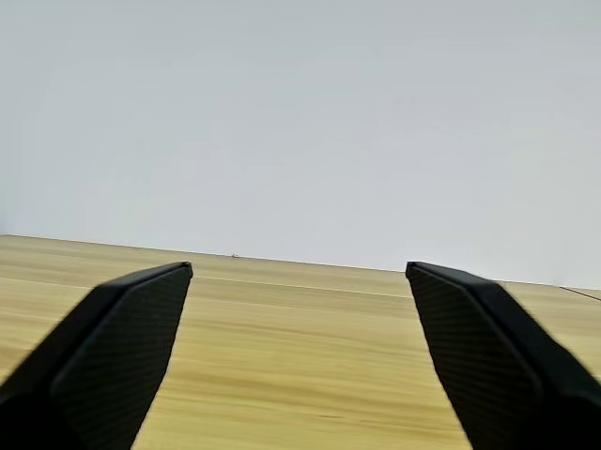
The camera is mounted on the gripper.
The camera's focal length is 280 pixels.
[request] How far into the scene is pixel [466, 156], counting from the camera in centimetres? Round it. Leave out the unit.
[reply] 65
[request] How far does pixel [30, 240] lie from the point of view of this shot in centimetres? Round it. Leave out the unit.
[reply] 76
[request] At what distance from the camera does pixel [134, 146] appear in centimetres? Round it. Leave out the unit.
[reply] 71
